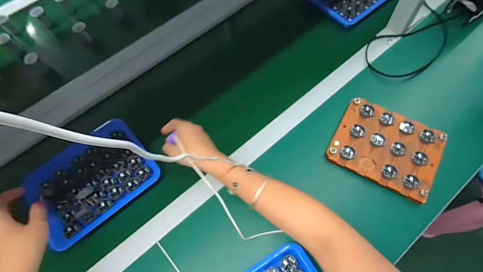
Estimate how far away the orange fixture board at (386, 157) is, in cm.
46.7
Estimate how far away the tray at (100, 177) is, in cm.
46.9
